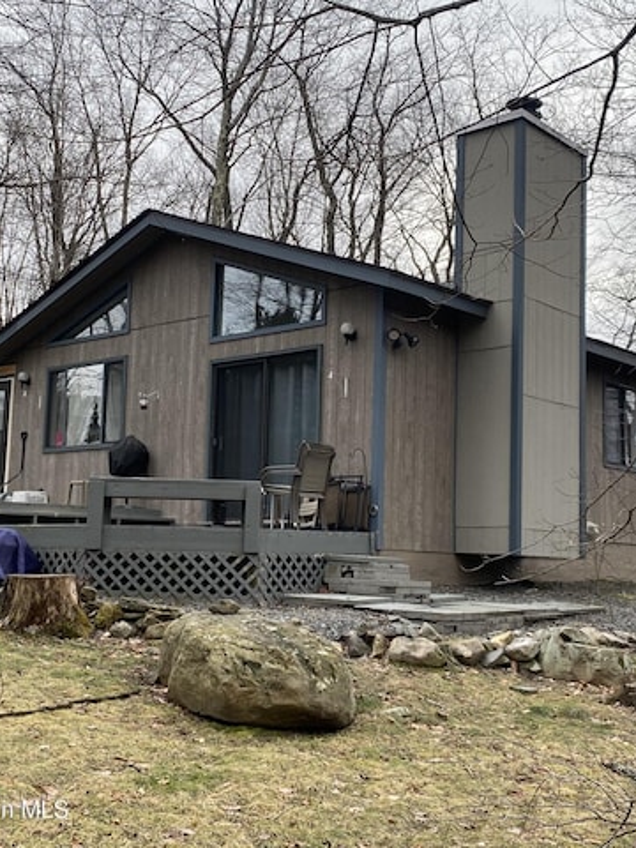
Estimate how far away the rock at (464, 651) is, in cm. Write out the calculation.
Edges: (447, 651), (489, 651)
Physical span: about 26.8 cm
Span in the image = 489 - 447 = 42 px
Focal length: about 950 px
Depth = focal length * physical span / span in the image = 950 * 26.8 / 42 = 606.2 cm
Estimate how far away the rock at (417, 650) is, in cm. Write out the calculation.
Edges: (386, 653), (447, 657)
Physical span: about 37.5 cm
Span in the image = sqrt((447 - 386)^2 + (657 - 653)^2) = 61 px
Depth = focal length * physical span / span in the image = 950 * 37.5 / 61 = 584.0 cm
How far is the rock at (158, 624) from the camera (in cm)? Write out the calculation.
Edges: (172, 606), (143, 638)
Physical span: about 28.6 cm
Span in the image = sqrt((172 - 143)^2 + (638 - 606)^2) = 43 px
Depth = focal length * physical span / span in the image = 950 * 28.6 / 43 = 631.9 cm
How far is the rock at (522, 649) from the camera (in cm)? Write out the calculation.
Edges: (504, 649), (540, 649)
Physical span: about 23.1 cm
Span in the image = 540 - 504 = 36 px
Depth = focal length * physical span / span in the image = 950 * 23.1 / 36 = 609.6 cm
